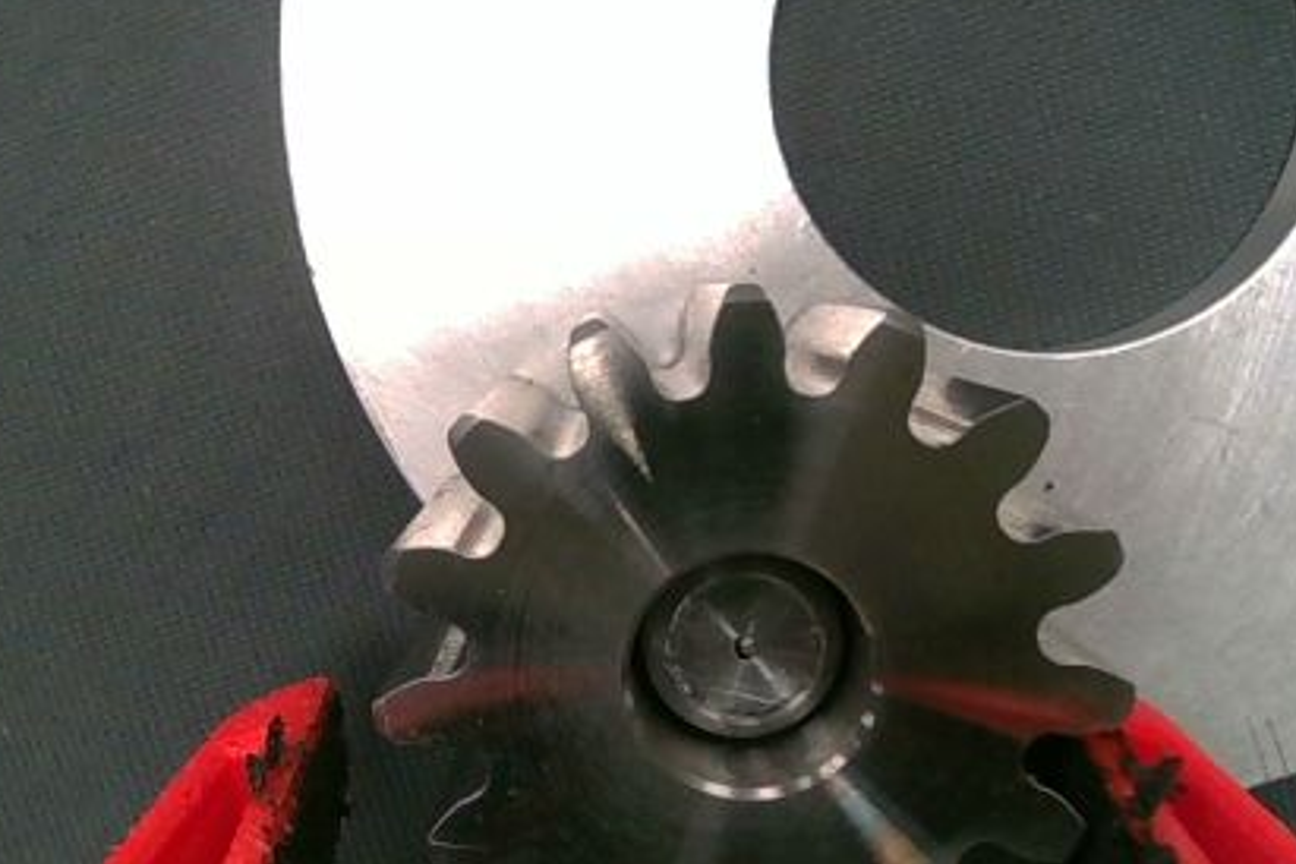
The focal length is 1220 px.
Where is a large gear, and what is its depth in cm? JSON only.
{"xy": [758, 644], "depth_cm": 8.2}
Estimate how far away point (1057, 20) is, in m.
0.112
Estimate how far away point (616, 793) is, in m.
0.080
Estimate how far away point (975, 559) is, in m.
0.077
